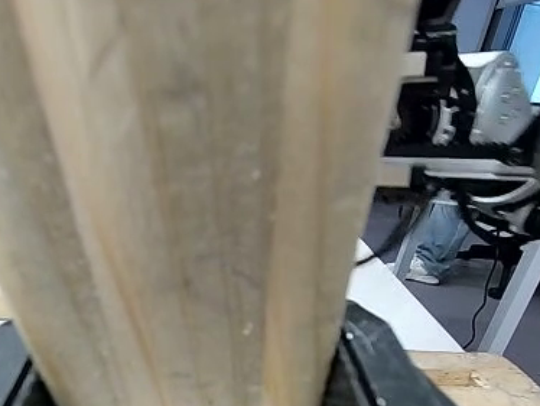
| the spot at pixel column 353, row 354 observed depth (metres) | 0.063 |
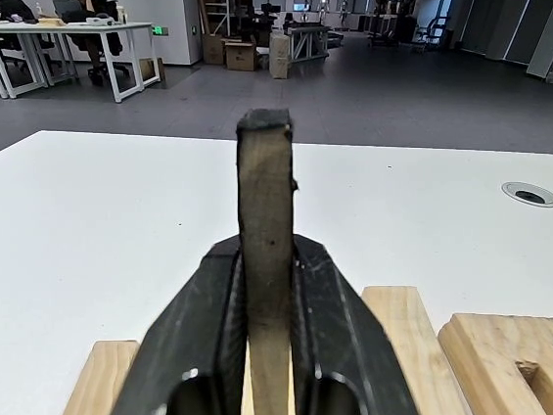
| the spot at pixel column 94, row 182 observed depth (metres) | 0.355 |
